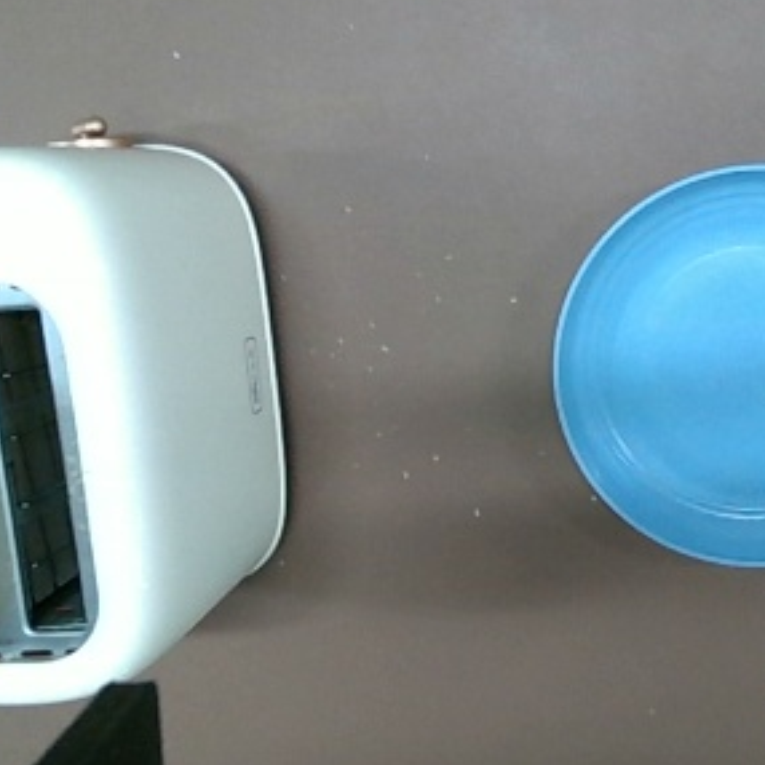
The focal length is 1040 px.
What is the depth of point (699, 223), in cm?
50.9
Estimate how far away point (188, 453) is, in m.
0.434
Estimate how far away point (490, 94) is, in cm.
52.2
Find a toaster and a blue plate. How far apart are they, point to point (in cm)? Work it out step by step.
Toaster: pixel (84, 274), depth ≈ 38.8 cm
Blue plate: pixel (760, 338), depth ≈ 51.8 cm
Offset in the image plane ≈ 28.3 cm
Depth offset = 51.8 - 38.8 = 13.0 cm
Total distance = √(offset in the image plane² + depth offset²) = √(28.3² + 13.0²) = 31.1 cm
